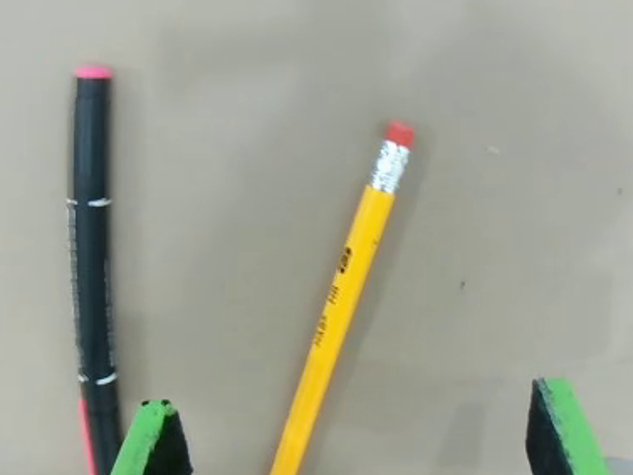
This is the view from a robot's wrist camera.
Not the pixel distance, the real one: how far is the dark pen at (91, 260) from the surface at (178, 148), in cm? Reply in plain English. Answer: Straight-line distance, the dark pen at (91, 260) to the surface at (178, 148): 3.8 centimeters.
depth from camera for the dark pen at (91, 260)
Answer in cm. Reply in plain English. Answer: The dark pen at (91, 260) sits 15.3 centimeters from the camera.
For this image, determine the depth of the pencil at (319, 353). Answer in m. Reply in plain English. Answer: In camera coordinates, the pencil at (319, 353) has a depth of 0.166 meters.
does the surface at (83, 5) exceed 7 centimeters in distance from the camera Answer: yep
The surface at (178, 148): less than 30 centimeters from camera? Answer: yep
